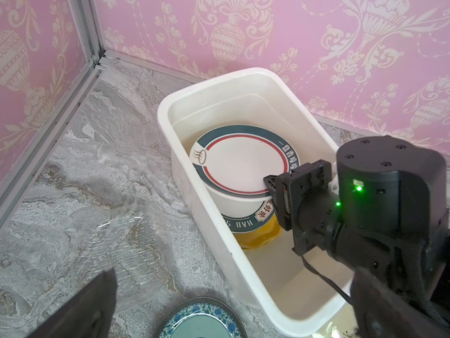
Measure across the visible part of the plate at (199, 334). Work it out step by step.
Real size ≈ 13.2 cm
Edge pixels: (156, 330), (244, 330)
Size in pixels = 244 − 156 = 88 px
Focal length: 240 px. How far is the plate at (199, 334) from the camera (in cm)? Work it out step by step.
Depth = focal length × real size ÷ size in pixels = 240 × 13.2 ÷ 88 = 36.0 cm
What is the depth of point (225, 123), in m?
0.483
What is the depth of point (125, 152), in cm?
48.8
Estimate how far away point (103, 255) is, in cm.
39.1
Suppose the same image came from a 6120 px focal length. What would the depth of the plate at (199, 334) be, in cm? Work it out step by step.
Depth = focal length × real size ÷ size in pixels = 6120 × 13.2 ÷ 88 = 918.0 cm
